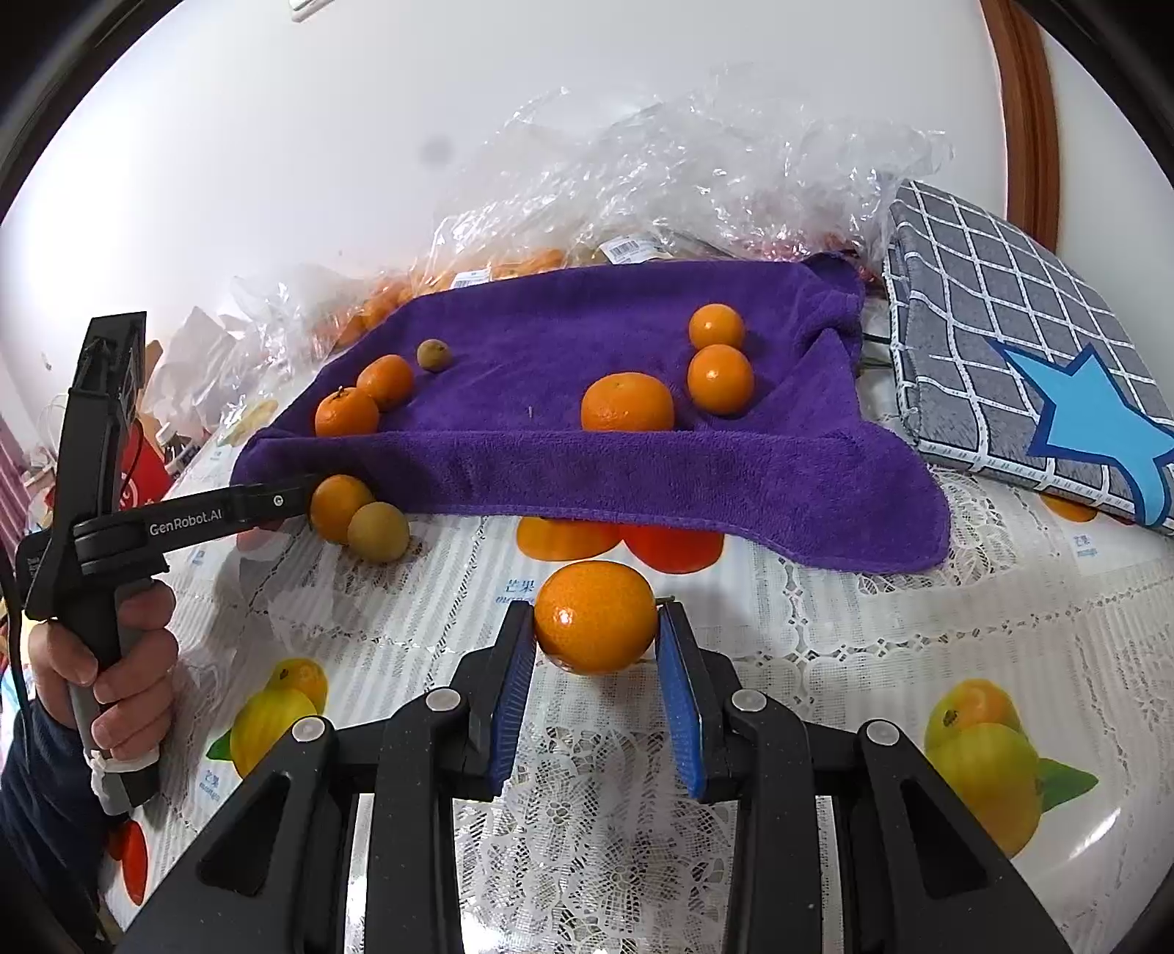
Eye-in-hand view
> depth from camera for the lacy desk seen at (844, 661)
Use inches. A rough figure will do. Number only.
5
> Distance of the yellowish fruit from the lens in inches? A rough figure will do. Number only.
7
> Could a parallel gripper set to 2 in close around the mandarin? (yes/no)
yes
